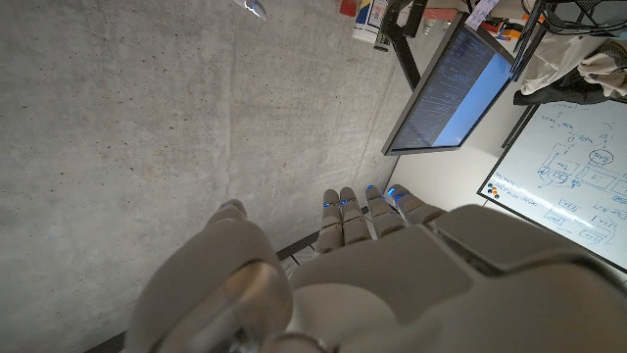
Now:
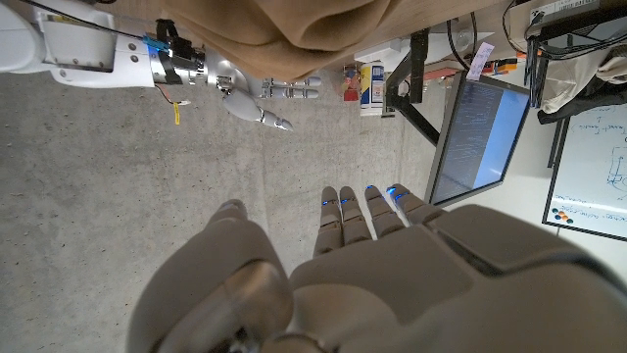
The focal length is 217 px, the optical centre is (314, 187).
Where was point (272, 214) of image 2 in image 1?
[237, 121]
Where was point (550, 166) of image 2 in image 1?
[503, 146]
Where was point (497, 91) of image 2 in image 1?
[488, 51]
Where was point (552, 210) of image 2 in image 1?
[488, 184]
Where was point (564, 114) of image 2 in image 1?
[536, 99]
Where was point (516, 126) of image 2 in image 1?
[492, 96]
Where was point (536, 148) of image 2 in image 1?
[499, 125]
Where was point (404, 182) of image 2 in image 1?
[377, 129]
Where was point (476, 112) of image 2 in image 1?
[461, 67]
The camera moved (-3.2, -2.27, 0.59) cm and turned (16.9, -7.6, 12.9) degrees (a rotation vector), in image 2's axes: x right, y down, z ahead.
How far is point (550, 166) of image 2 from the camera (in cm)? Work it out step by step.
Same point in image 1: (503, 146)
Lens distortion: small
Corrected for the turn = (503, 146) rotated by (-16.9, 7.6, -12.9) degrees = (541, 161)
Shift in x = 541 - 550 = -9 px, too small to triangulate
Depth ≈ 139.7 cm
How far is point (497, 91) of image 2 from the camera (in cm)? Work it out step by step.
Same point in image 1: (488, 51)
Lens distortion: small, but non-square pixels can throw off triangulation
Depth ≈ 69.1 cm
